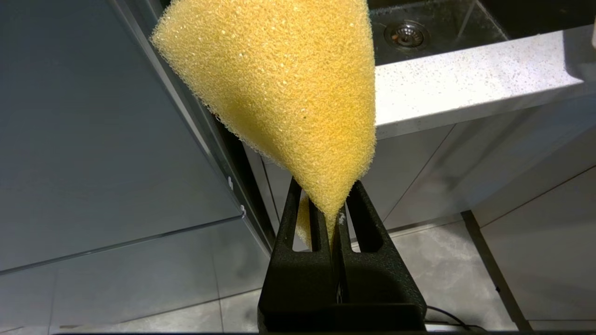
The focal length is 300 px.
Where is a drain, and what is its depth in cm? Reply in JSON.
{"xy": [406, 35], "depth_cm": 79.1}
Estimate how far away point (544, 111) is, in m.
0.482
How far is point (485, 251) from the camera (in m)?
1.072
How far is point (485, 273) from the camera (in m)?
1.091
